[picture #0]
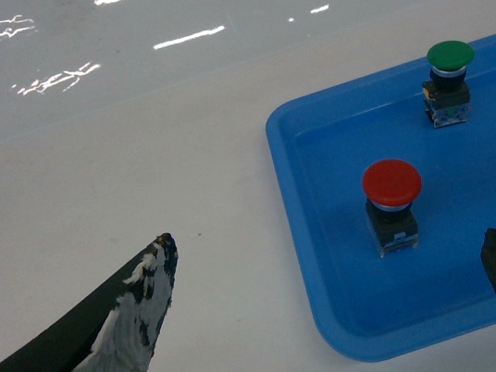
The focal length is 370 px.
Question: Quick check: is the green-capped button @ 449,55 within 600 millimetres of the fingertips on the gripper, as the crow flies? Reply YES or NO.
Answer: YES

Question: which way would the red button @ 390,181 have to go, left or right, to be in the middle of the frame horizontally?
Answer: left

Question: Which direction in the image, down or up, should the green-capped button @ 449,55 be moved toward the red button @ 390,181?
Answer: down

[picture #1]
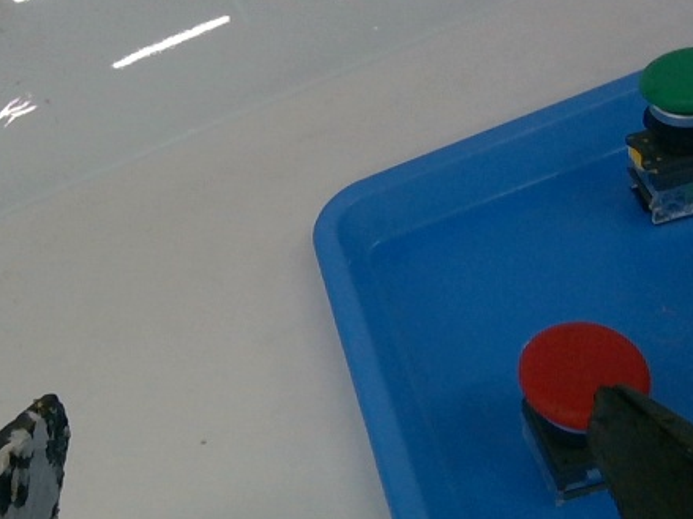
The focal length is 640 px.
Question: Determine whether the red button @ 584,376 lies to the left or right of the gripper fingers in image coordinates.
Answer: right

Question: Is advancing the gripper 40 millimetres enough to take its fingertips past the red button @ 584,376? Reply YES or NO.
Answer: NO

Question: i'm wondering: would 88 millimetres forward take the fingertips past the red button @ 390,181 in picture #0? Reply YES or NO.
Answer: NO

